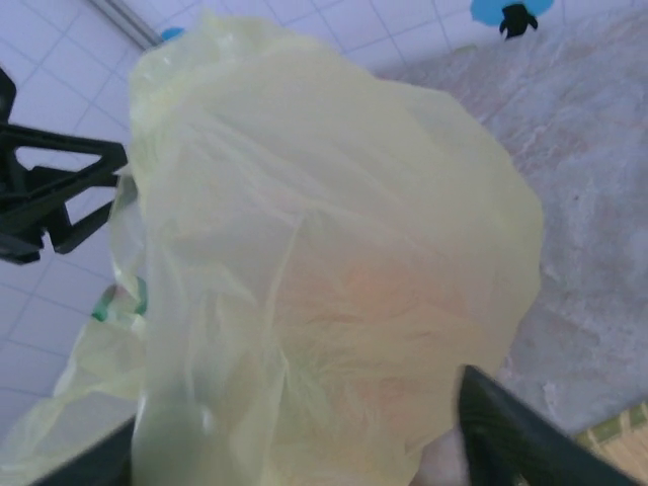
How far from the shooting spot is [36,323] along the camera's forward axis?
60.8 centimetres

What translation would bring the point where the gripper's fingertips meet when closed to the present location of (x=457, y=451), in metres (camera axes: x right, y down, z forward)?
(0.090, 0.113, 0.185)

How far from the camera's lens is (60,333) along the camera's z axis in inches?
24.86

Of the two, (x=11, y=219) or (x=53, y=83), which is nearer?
(x=11, y=219)

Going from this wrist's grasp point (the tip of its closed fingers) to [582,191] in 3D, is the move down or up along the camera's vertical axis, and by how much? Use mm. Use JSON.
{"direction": "up", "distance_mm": 77}

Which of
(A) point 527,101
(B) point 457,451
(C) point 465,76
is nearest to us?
(B) point 457,451

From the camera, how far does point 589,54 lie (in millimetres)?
379

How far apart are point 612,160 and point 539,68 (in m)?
0.14

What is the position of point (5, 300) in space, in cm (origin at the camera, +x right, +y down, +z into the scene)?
(-47.5, 8.4, 57.8)

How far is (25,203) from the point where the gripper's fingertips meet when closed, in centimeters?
25.1

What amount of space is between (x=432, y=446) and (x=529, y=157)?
0.26m

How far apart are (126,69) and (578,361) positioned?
2.551 feet

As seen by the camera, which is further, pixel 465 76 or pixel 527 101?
pixel 465 76

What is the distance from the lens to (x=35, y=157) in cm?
59.9

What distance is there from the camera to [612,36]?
0.37m

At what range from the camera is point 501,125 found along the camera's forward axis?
1.307 feet

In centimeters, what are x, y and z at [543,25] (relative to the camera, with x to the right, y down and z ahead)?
(24.0, -24.2, 43.6)

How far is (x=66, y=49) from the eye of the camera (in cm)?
62.1

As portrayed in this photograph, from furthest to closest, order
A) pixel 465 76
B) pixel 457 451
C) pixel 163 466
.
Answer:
pixel 465 76 → pixel 457 451 → pixel 163 466

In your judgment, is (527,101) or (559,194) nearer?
(559,194)

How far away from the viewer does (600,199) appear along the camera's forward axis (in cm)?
30.7

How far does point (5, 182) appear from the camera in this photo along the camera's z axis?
243 millimetres

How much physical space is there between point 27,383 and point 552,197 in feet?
2.46

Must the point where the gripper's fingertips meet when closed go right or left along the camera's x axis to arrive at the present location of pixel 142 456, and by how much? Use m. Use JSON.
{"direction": "left", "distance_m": 0.031}

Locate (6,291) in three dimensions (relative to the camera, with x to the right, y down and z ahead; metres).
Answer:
(-0.474, 0.070, 0.578)

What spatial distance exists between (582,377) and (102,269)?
695 mm

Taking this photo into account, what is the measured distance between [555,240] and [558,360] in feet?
0.31
